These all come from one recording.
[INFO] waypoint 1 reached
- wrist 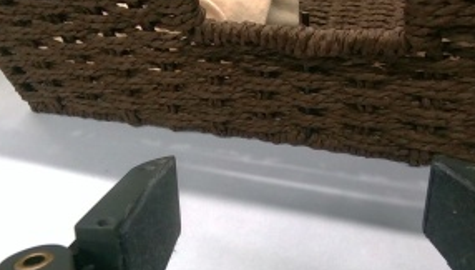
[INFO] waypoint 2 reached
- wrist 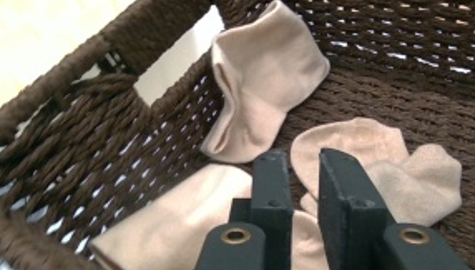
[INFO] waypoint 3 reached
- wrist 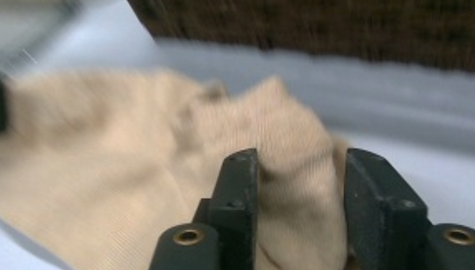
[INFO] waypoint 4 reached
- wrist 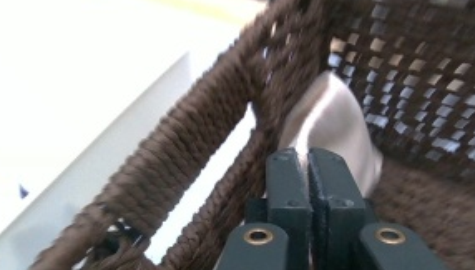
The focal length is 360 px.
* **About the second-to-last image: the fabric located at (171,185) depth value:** 12.0 cm
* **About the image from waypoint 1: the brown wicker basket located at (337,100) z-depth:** 15.7 cm
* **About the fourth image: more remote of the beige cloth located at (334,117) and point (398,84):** point (398,84)
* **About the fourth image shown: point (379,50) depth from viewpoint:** 20.9 cm
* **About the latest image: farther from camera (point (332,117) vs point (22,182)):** point (22,182)
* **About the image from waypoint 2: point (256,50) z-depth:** 24.5 cm
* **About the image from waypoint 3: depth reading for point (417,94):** 14.1 cm
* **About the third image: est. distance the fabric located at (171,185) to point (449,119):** 10.3 cm
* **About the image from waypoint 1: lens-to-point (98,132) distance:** 21.9 cm
